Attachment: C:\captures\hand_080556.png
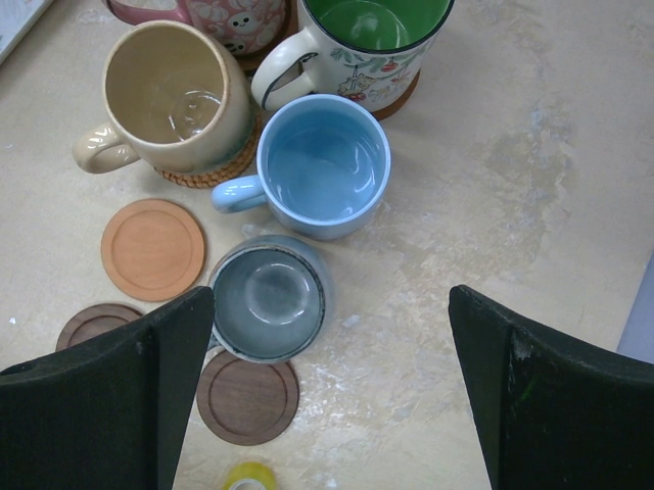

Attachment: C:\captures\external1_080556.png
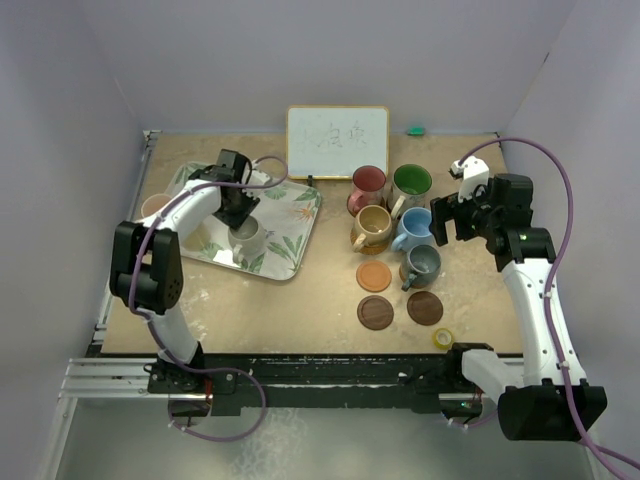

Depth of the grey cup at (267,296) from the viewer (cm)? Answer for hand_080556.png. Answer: 34.7 cm
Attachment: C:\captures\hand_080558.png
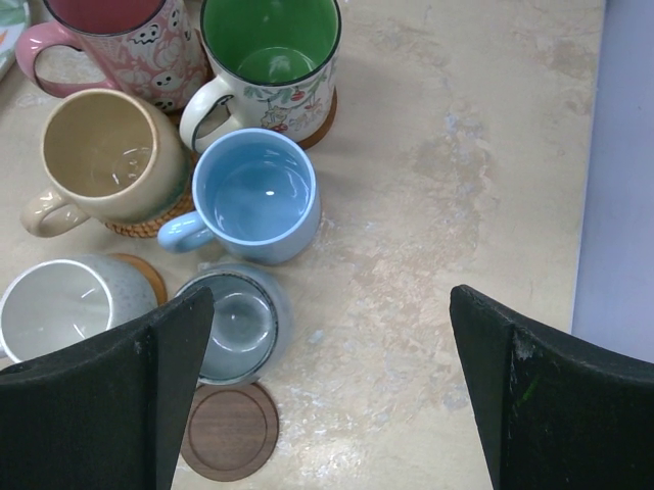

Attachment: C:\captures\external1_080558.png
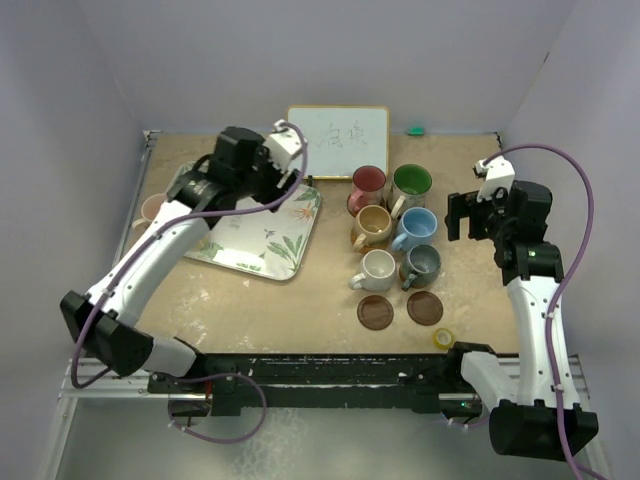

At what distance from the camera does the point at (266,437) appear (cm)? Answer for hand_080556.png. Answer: 35.5 cm
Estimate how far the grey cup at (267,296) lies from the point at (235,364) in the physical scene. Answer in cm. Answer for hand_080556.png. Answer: 6.8 cm
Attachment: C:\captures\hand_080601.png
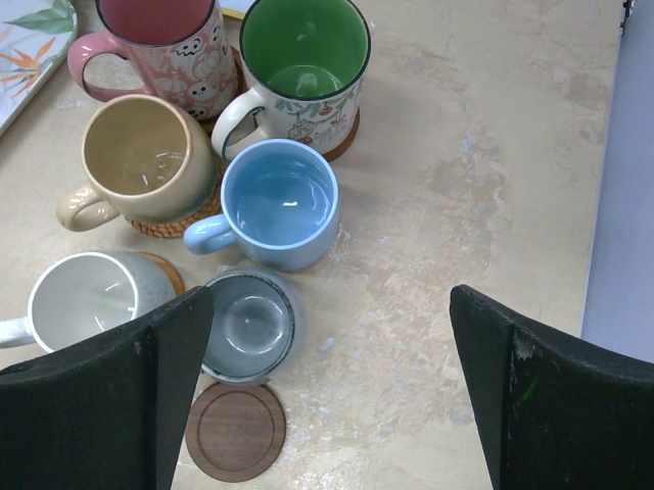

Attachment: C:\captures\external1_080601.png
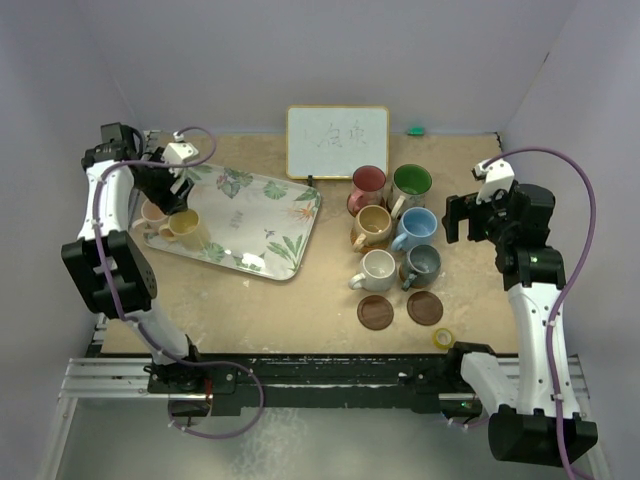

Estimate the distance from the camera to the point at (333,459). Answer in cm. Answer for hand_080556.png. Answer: 36.3 cm
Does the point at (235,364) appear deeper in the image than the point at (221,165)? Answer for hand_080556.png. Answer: yes
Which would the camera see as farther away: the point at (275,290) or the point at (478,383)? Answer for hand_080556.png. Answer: the point at (275,290)
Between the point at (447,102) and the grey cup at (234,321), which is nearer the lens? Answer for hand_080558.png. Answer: the grey cup at (234,321)
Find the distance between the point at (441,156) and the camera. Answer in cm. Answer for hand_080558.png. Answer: 41.1 cm
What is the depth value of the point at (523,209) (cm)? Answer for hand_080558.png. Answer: 41.1 cm
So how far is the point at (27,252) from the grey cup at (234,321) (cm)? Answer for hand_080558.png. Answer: 20.2 cm
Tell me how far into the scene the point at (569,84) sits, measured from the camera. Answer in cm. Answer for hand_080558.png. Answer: 43.4 cm
